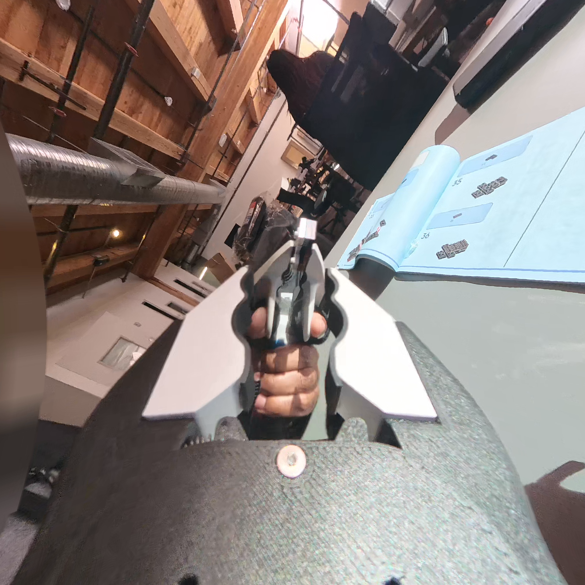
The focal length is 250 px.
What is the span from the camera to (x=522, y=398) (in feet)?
0.360

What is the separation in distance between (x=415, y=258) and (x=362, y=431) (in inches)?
8.06

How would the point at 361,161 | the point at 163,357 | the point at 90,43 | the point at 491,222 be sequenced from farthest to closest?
the point at 90,43 > the point at 361,161 > the point at 491,222 > the point at 163,357

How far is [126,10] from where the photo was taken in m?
2.654

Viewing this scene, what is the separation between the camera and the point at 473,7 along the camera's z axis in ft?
2.630

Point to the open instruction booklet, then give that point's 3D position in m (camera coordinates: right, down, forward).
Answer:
(506, 221), at (0.143, -0.047, 0.164)

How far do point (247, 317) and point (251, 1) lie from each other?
618.3cm

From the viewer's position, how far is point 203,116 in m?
4.863

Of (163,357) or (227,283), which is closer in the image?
(163,357)

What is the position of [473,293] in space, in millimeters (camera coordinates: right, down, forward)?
(118, 0, 159)

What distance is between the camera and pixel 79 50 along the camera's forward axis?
196.4 cm

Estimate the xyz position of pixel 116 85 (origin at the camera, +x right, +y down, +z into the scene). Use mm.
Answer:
(-1753, -2059, 2441)

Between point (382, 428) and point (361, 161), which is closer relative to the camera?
point (382, 428)

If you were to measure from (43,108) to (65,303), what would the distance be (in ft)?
9.638

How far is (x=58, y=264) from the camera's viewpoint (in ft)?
12.426

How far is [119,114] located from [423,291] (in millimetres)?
4224

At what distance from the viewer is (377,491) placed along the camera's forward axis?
47 millimetres

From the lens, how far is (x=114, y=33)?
268.1 cm
